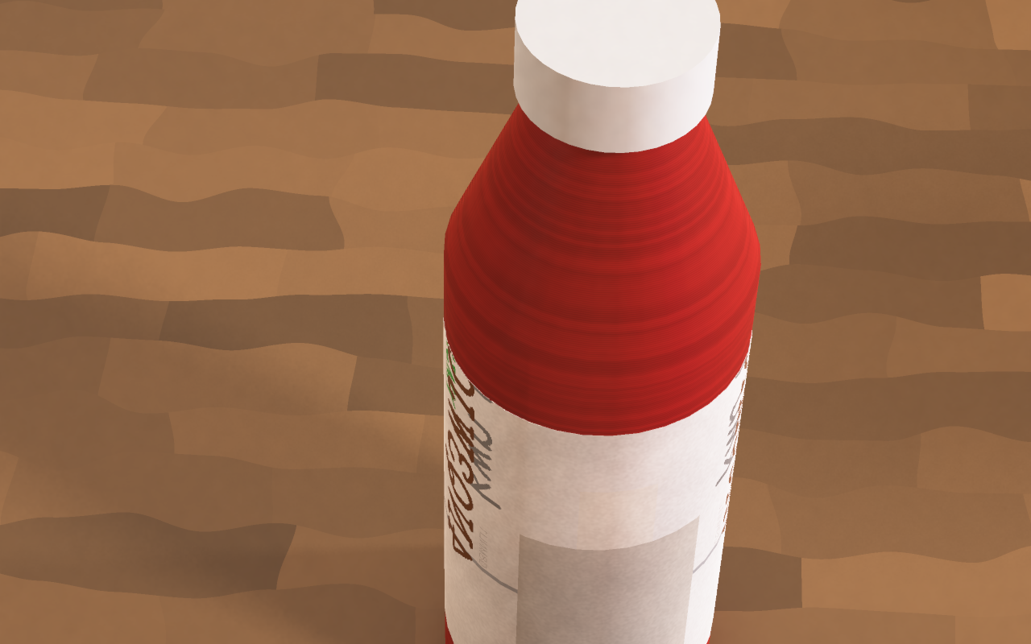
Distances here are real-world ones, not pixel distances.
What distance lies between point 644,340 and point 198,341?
0.581 feet

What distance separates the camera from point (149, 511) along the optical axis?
0.500 meters

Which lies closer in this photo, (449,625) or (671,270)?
(671,270)

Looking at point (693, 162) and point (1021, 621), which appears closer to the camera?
point (693, 162)

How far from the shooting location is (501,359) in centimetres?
38.6

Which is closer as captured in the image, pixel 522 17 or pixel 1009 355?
pixel 522 17

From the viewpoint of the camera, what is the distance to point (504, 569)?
42.6cm

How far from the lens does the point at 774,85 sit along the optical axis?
1.930 ft

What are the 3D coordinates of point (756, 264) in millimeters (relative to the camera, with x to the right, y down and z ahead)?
(38, -9, 392)

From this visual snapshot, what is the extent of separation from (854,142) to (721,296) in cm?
20.3

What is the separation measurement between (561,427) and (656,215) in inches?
1.65

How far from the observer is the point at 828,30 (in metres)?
0.602

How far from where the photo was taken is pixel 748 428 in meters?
0.518

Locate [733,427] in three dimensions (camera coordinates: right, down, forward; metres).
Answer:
(0.037, 0.018, 0.413)

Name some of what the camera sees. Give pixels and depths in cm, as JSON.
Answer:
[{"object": "bottle", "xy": [596, 338], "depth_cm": 37.7}]

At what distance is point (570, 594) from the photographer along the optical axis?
42.4 centimetres

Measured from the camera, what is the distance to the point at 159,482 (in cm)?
50.5

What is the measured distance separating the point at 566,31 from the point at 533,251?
0.118 feet
